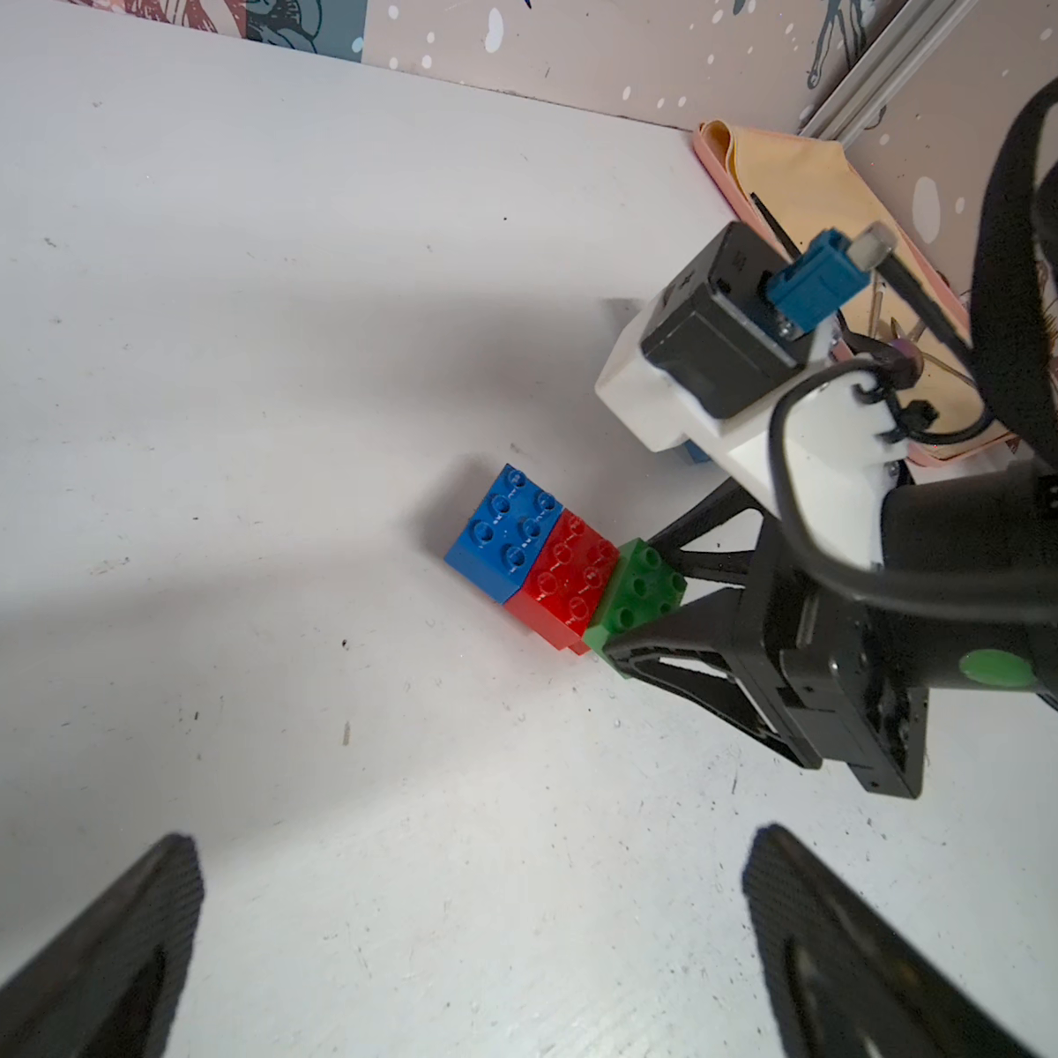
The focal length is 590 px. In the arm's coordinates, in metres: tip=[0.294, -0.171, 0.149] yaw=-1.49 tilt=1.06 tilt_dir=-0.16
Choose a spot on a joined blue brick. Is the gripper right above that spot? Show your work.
Joined blue brick: at (498, 545)
Going straight down, the gripper lands at: (316, 878)
Gap right in the image ≈ 0.057 m
Gap up in the image ≈ 0.117 m
Image right, in the arm's axes = (cos(yaw), sin(yaw)) = (cos(-1.49), sin(-1.49)) = (0.081, -0.997)
Image up, in the arm's axes = (-sin(yaw), cos(yaw)) = (0.997, 0.081)
Move = gap right × image right + gap up × image up = 0.057 × (0.081, -0.997) + 0.117 × (0.997, 0.081) = (0.121, -0.047) m
New position = tip + move = (0.294, -0.171) + (0.121, -0.047) = (0.415, -0.218) m
Distance to move = √(0.121² + (-0.047)²) = 0.130 m
Lined up (within 0.02 m)? 0.130 ≥ 0.02, so no
